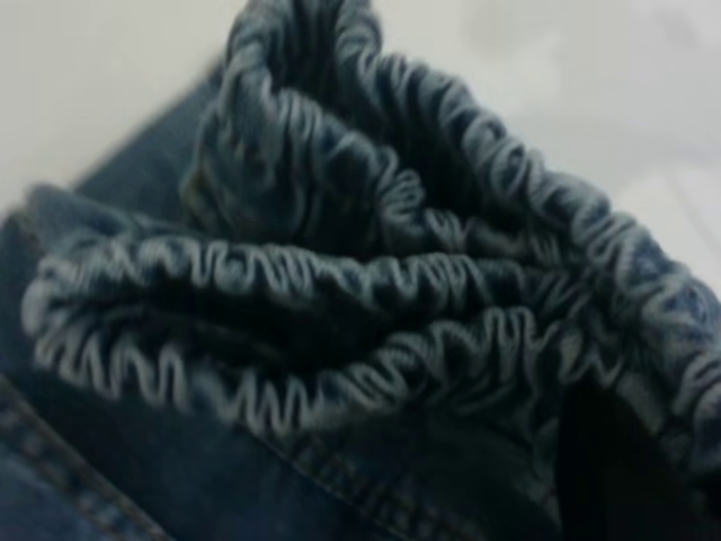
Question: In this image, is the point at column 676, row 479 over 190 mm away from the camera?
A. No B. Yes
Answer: A.

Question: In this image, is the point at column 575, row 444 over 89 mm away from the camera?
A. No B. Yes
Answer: B.

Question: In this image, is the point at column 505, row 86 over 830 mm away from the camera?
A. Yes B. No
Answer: B.

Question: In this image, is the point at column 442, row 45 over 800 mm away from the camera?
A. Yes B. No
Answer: B.

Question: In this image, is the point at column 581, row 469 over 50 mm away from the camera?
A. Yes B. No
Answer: A.

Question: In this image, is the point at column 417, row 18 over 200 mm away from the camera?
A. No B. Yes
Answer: B.

